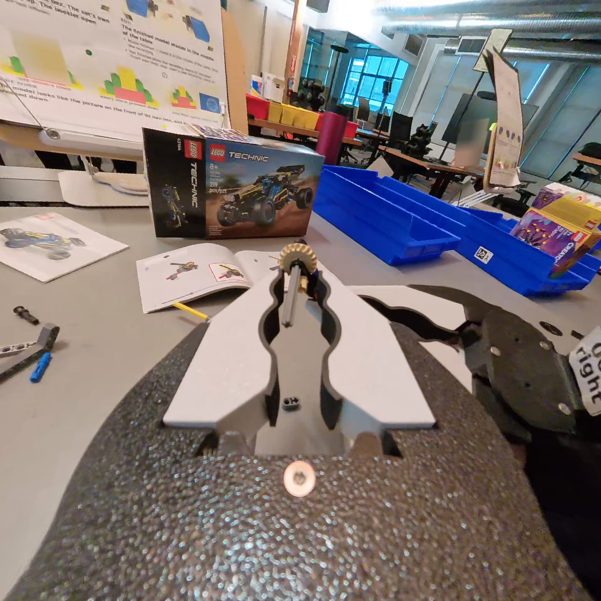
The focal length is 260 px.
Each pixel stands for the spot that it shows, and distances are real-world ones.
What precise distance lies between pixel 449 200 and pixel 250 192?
13.425ft

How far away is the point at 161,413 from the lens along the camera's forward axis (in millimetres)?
66

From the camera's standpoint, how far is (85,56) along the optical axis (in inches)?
13.01

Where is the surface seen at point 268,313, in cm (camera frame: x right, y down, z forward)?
(-1.2, 0.5, 10.1)

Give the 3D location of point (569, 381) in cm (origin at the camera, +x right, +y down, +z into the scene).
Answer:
(15.7, 4.7, 15.0)

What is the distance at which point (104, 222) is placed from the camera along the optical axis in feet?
1.27

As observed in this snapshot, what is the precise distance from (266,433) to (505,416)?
0.16 metres

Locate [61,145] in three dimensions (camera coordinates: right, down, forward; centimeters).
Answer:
(-30.3, -19.7, 33.2)

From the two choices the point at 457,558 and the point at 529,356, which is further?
the point at 529,356

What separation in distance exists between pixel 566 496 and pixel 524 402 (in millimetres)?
96

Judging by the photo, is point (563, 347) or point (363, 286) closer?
point (363, 286)

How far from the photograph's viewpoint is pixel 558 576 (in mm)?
42

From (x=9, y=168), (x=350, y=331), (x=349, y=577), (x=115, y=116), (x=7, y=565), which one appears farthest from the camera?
(x=9, y=168)

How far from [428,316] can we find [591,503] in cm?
15.9

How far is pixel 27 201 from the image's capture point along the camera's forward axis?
384mm

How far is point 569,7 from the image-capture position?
11.745 ft

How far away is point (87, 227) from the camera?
366 millimetres

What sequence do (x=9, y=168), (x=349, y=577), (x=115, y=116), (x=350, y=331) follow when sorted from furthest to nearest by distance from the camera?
1. (x=9, y=168)
2. (x=115, y=116)
3. (x=350, y=331)
4. (x=349, y=577)

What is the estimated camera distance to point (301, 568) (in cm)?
4.0

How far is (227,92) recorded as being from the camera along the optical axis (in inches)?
17.01

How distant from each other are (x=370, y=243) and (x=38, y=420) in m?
0.51

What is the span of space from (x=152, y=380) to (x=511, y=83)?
1.54 metres

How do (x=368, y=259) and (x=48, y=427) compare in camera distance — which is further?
(x=368, y=259)
